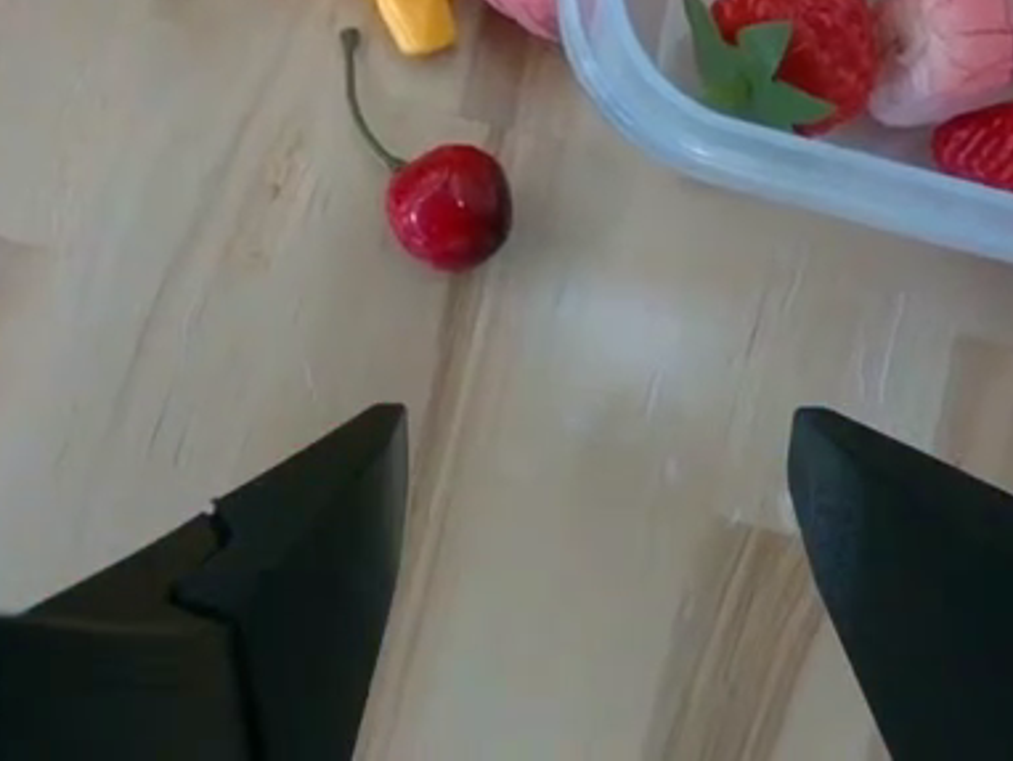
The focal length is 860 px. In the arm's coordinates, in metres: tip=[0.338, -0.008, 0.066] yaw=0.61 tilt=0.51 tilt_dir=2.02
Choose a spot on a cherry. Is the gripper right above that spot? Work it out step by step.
Cherry: pixel (446, 205)
Where the gripper would land: (550, 437)
Error right in the image ≈ -0.021 m
Error up in the image ≈ 0.042 m
Image right, in the arm's axes = (cos(yaw), sin(yaw)) = (cos(0.61), sin(0.61)) = (0.820, 0.573)
Image up, in the arm's axes = (-sin(yaw), cos(yaw)) = (-0.573, 0.820)
Move = error right × image right + error up × image up = -0.021 × (0.820, 0.573) + 0.042 × (-0.573, 0.820) = (-0.041, 0.022) m
Goal = tip + move = (0.338, -0.008) + (-0.041, 0.022) = (0.297, 0.014) m
Distance to move = √((-0.041)² + 0.022²) = 0.047 m
Lined up (within 0.02 m)? 0.047 ≥ 0.02, so no
